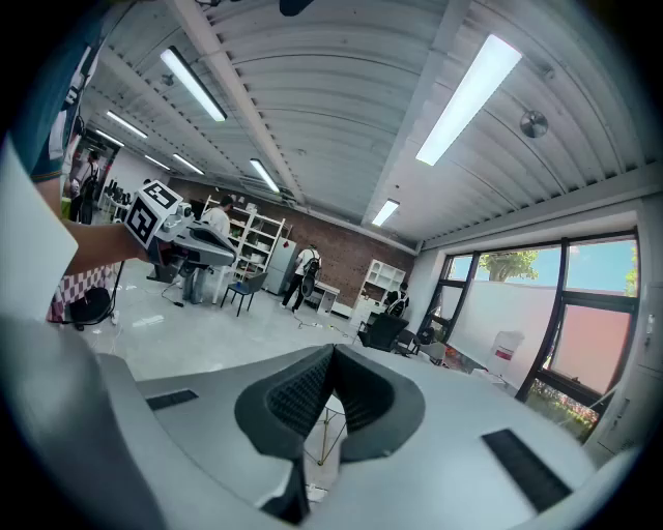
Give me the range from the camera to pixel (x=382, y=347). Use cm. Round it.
234 cm

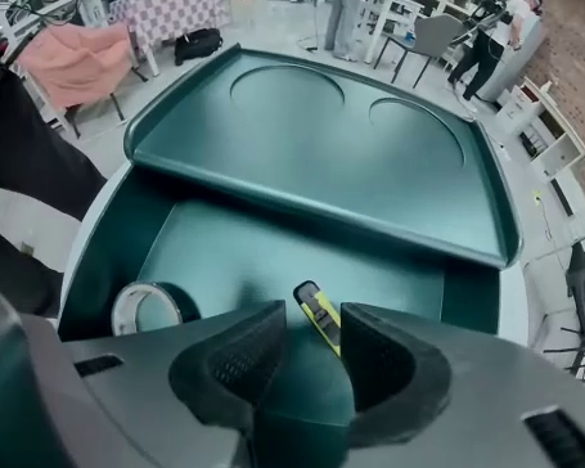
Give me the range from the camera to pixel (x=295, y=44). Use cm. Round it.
176 cm

